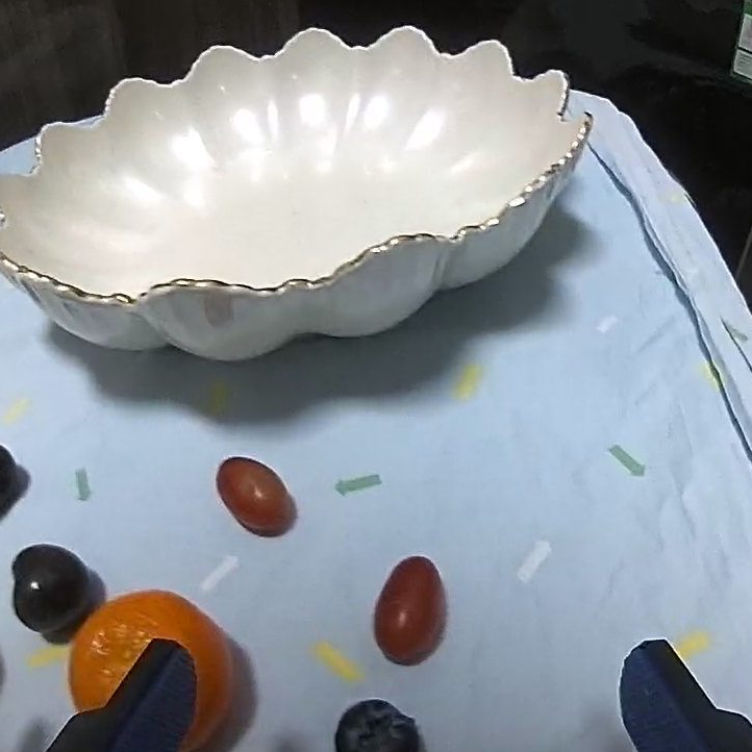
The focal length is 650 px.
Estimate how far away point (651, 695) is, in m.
0.094
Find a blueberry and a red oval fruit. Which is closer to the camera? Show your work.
Blueberry: at (378, 743), depth ≈ 14.8 cm
Red oval fruit: at (412, 597), depth ≈ 17.1 cm
Compare the depths: 14.8 < 17.1
Answer: blueberry
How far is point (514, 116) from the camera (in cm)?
29.2
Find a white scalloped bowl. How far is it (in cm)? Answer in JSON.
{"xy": [240, 207], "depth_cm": 31.8}
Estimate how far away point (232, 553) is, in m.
0.198
